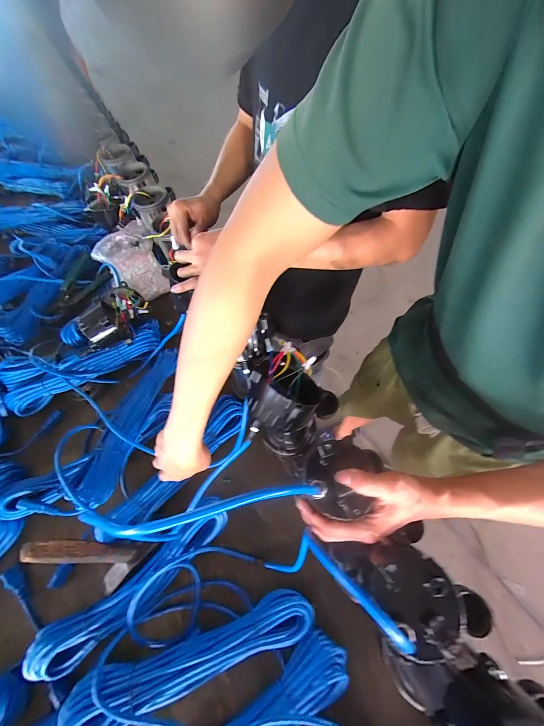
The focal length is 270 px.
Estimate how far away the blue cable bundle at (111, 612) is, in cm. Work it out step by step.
Endpoints: (22, 669), (224, 525)
Physical span ≈ 41.6 cm
Span in pixels = √((224 - 22)² + (669 - 525)²) = 248 px
Distance = focal length × physical span / span in pixels = 270 × 41.6 / 248 = 45.3 cm
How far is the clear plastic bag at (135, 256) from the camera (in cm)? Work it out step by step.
Endpoints: (113, 232), (151, 301)
Physical span ≈ 21.4 cm
Span in pixels = √((151 - 113)² + (301 - 232)²) = 79 px
Distance = focal length × physical span / span in pixels = 270 × 21.4 / 79 = 73.1 cm
